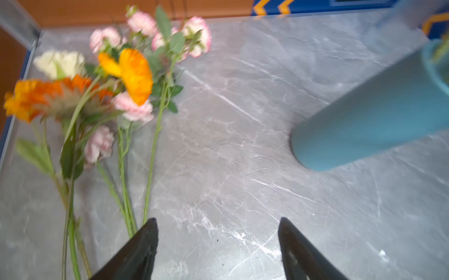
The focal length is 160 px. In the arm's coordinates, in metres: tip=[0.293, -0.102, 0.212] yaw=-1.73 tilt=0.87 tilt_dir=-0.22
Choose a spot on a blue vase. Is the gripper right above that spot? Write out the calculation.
Blue vase: pixel (396, 109)
Spot straight below the gripper: (208, 214)
Error right in the picture ≈ 0.180 m
Error up in the picture ≈ 0.094 m
Picture right, in the arm's axes = (cos(yaw), sin(yaw)) = (cos(-1.73), sin(-1.73)) = (-0.159, -0.987)
Picture up, in the arm's axes = (-sin(yaw), cos(yaw)) = (0.987, -0.159)
Move = error right · picture right + error up · picture up = 0.180 · (-0.159, -0.987) + 0.094 · (0.987, -0.159) = (0.064, -0.193) m
Target = tip + move = (0.293, -0.102) + (0.064, -0.193) = (0.357, -0.295) m
Length of the move = √(0.064² + (-0.193)²) = 0.203 m
Lined up (within 0.02 m)? 0.203 ≥ 0.02, so no
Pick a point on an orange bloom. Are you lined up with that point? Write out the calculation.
Orange bloom: pixel (131, 69)
Spot straight below the gripper: (208, 214)
Error right in the picture ≈ -0.101 m
Error up in the picture ≈ 0.158 m
Picture right, in the arm's axes = (cos(yaw), sin(yaw)) = (cos(-1.73), sin(-1.73)) = (-0.159, -0.987)
Picture up, in the arm's axes = (-sin(yaw), cos(yaw)) = (0.987, -0.159)
Move = error right · picture right + error up · picture up = -0.101 · (-0.159, -0.987) + 0.158 · (0.987, -0.159) = (0.172, 0.075) m
Target = tip + move = (0.293, -0.102) + (0.172, 0.075) = (0.465, -0.027) m
Length of the move = √(0.172² + 0.075²) = 0.188 m
Lined up (within 0.02 m)? 0.188 ≥ 0.02, so no
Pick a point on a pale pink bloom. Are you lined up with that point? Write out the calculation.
Pale pink bloom: pixel (136, 113)
Spot straight below the gripper: (208, 214)
Error right in the picture ≈ -0.136 m
Error up in the picture ≈ 0.160 m
Picture right, in the arm's axes = (cos(yaw), sin(yaw)) = (cos(-1.73), sin(-1.73)) = (-0.159, -0.987)
Picture up, in the arm's axes = (-sin(yaw), cos(yaw)) = (0.987, -0.159)
Move = error right · picture right + error up · picture up = -0.136 · (-0.159, -0.987) + 0.160 · (0.987, -0.159) = (0.180, 0.109) m
Target = tip + move = (0.293, -0.102) + (0.180, 0.109) = (0.473, 0.007) m
Length of the move = √(0.180² + 0.109²) = 0.210 m
Lined up (within 0.02 m)? 0.210 ≥ 0.02, so no
